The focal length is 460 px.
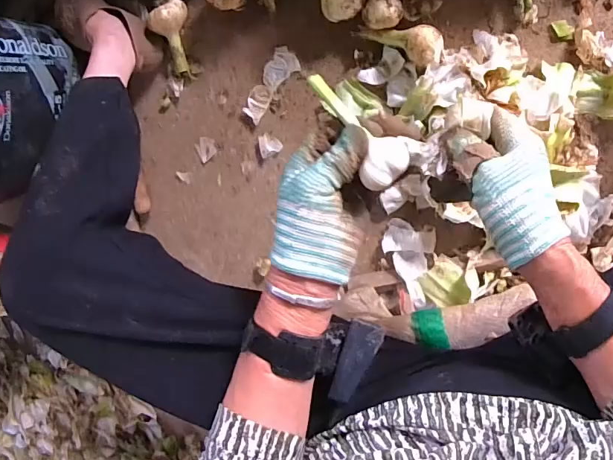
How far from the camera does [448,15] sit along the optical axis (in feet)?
1.72

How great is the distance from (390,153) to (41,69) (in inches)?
20.96

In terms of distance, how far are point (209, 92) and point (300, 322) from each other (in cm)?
42.2

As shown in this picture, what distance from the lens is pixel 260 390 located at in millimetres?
326

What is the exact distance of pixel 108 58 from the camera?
0.53 m

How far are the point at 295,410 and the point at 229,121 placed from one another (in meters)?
0.42

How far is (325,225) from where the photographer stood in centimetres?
31.6

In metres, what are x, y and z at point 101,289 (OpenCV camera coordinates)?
(-0.177, 0.053, 0.357)

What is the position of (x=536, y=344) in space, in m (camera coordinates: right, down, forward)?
(0.167, 0.091, 0.308)

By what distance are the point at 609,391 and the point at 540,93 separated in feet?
1.24

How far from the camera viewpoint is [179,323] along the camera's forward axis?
363 millimetres

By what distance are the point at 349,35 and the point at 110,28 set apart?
0.34 metres

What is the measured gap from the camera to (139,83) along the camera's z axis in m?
0.65

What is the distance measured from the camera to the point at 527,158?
0.28 meters

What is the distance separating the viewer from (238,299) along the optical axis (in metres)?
0.41

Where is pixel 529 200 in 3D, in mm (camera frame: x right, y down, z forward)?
(144, -18, 271)

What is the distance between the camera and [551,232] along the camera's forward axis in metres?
0.27
